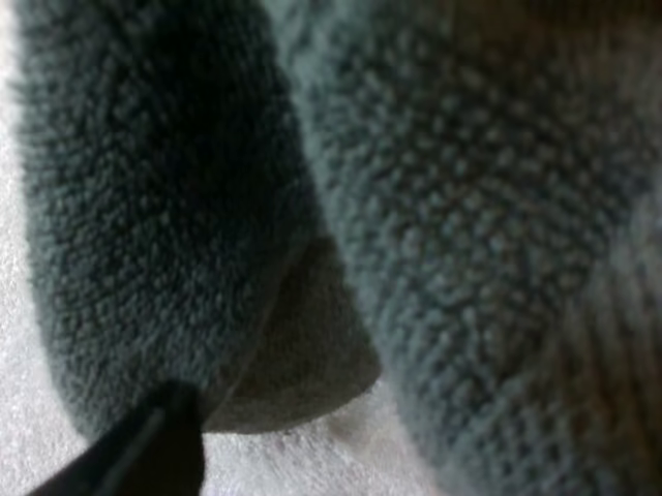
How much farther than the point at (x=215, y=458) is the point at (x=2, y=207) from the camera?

~11.9 cm

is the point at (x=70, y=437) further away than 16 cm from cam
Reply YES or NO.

YES

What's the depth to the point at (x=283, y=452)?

~24.2 cm

